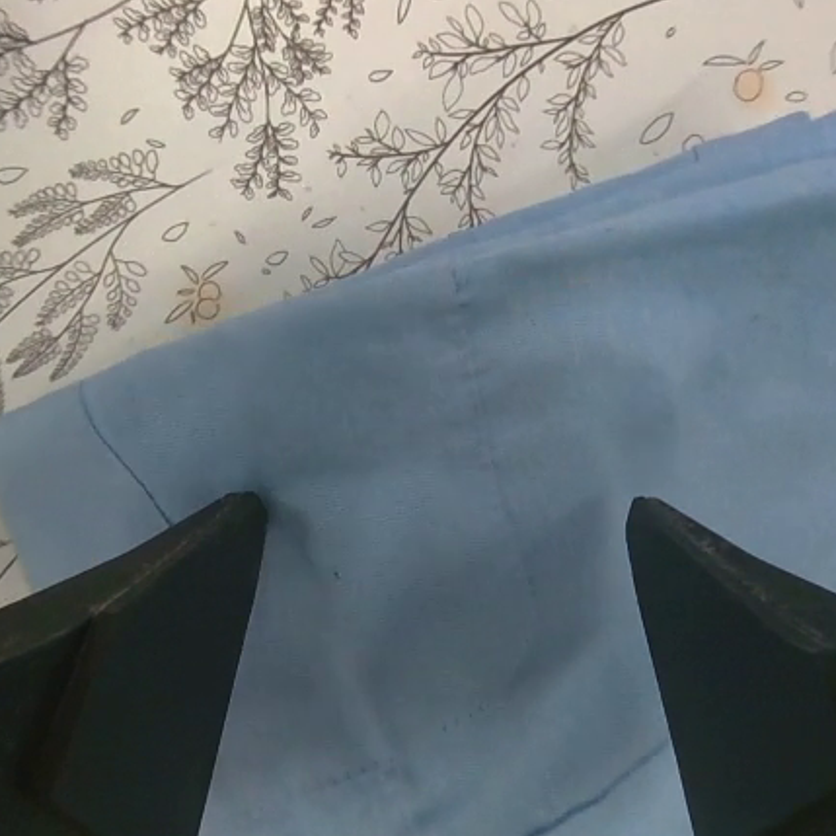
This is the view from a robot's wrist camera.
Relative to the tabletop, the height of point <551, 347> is 3 cm.
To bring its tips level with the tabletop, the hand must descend 5 cm.
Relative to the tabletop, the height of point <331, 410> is 3 cm.
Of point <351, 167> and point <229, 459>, point <351, 167> is lower.
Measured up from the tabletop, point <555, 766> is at 3 cm.
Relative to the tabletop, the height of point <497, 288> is 3 cm.
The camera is 19 cm above the tabletop.
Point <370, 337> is 3 cm above the tabletop.
